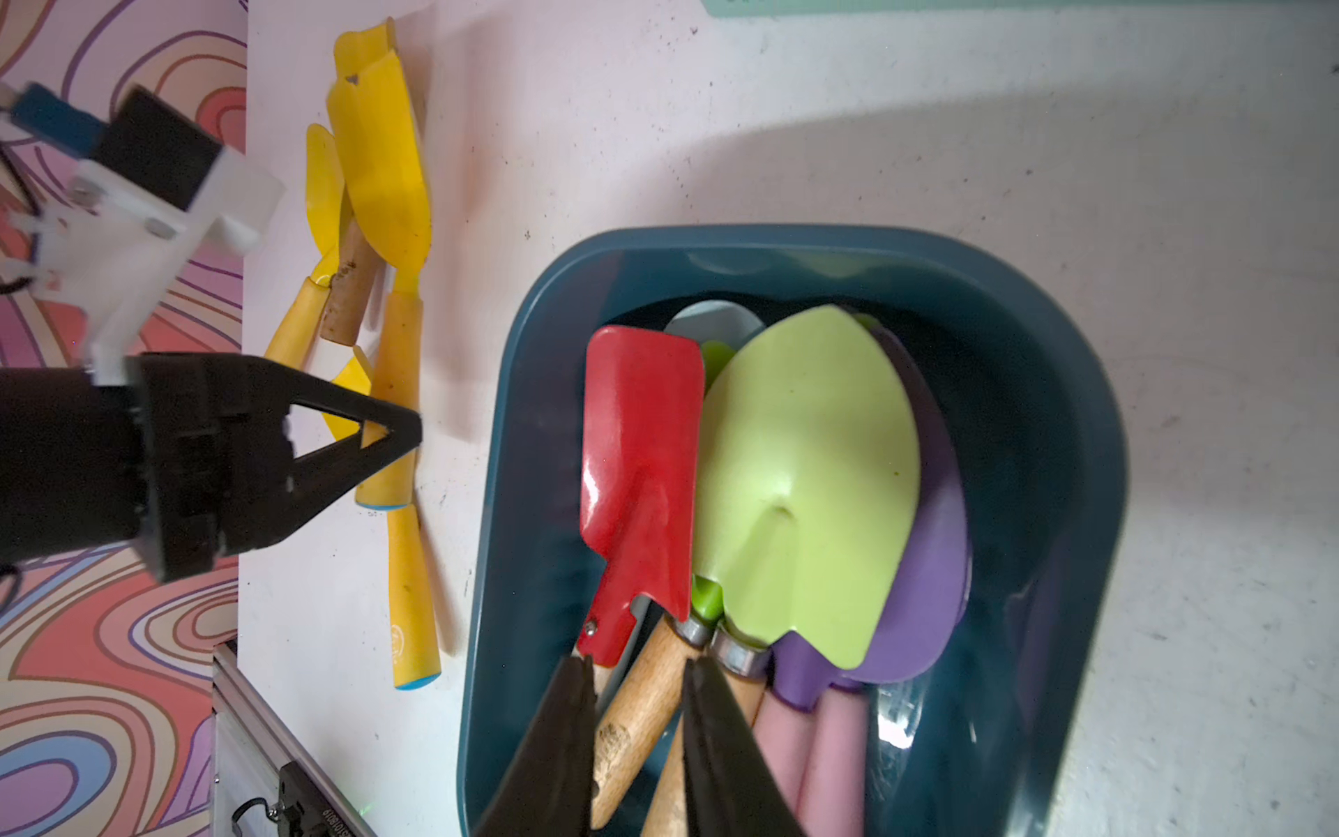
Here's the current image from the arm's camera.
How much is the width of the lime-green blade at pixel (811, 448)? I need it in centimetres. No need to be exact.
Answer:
About 7 cm, judging by the image.
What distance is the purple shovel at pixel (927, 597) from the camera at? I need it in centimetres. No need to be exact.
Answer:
Looks like 13 cm.
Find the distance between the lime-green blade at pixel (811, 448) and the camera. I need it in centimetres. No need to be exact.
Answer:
About 14 cm.
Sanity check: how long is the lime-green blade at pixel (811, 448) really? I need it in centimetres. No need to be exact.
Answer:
9 cm.
